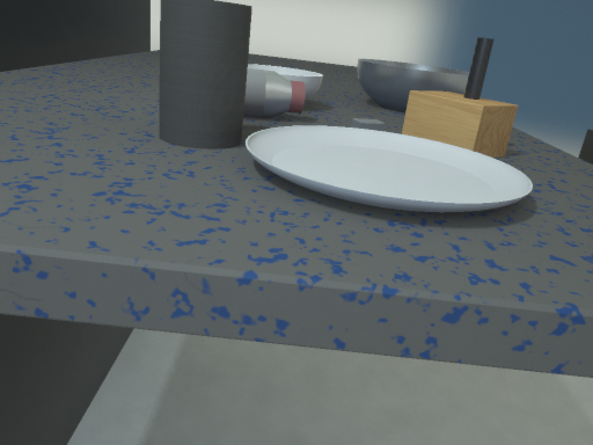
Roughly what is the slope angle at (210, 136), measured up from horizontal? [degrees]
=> 89
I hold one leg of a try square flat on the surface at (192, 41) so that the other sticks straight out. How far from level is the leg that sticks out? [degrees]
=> 0
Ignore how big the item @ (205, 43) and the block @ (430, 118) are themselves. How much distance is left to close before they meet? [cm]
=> 15.9
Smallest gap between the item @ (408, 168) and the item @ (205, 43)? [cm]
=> 1.6
